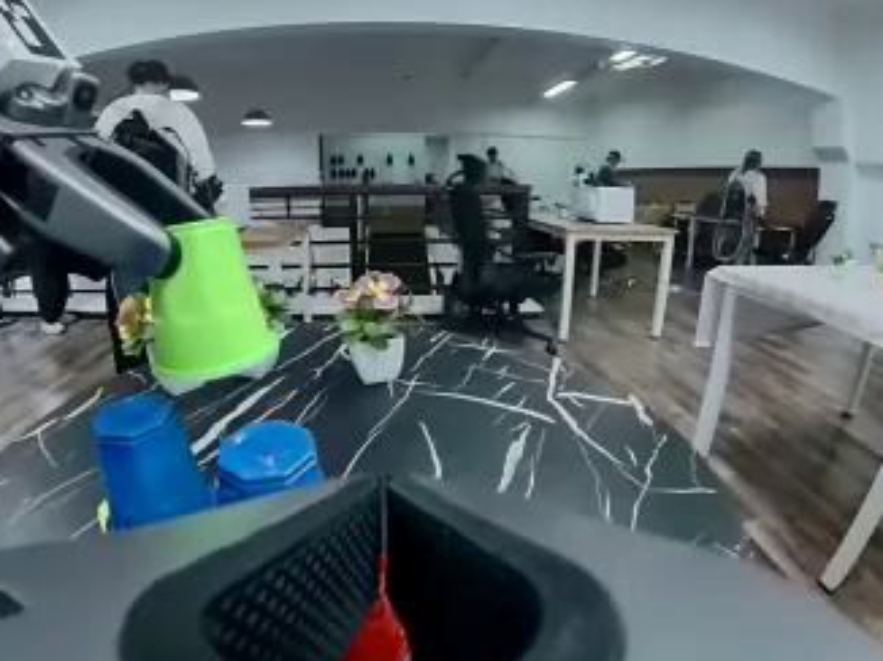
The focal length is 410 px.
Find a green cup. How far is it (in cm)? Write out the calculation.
Pixel: (215, 334)
Opposite edges: (156, 312), (253, 287)
Size in the image = √((253 − 156)² + (312 − 287)²) = 100 px
Physical size ≈ 5.2 cm
Distance from the camera = focal length × physical size / size in the image = 410 × 5.2 / 100 = 21.3 cm
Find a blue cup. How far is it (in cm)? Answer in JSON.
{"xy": [264, 459], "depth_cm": 17.3}
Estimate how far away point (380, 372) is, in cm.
56.0
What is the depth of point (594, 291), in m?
3.453
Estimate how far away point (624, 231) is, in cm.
231.3
